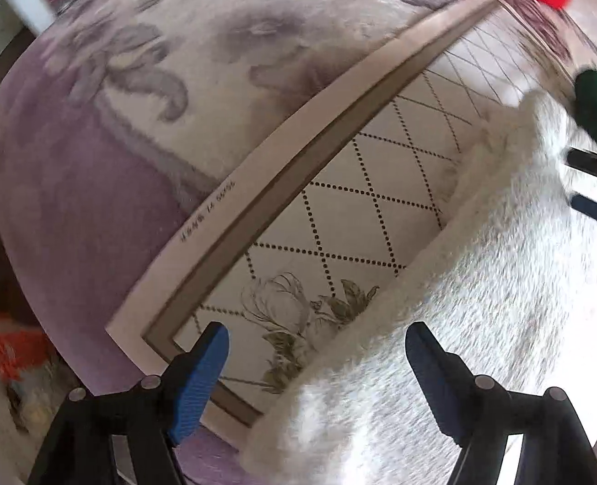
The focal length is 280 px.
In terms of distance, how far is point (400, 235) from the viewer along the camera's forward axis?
0.223 meters

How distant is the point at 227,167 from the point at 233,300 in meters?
0.115

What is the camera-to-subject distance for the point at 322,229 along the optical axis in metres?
0.219

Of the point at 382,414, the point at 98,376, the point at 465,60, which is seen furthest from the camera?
the point at 465,60

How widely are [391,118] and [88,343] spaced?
365 millimetres

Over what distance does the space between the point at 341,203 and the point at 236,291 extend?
0.108m

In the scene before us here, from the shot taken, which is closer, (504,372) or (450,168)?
(504,372)

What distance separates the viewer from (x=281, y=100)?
25.4cm

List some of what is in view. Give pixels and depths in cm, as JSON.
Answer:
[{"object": "white fuzzy sweater", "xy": [473, 304], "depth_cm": 15.0}, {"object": "bedspread", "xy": [275, 83], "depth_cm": 25.7}]

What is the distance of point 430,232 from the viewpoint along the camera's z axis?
0.737 feet

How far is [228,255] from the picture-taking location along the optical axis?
211mm

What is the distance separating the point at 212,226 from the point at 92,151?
6.81 inches

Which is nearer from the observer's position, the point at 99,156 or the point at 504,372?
the point at 504,372

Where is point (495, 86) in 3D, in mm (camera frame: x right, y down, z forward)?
(269, -221, 273)

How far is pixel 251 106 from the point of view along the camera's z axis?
0.251m

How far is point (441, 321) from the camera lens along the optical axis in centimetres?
14.9

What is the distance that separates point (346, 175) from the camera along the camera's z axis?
228 millimetres

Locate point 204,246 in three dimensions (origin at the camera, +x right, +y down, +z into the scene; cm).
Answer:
(-7.4, 0.3, 21.1)
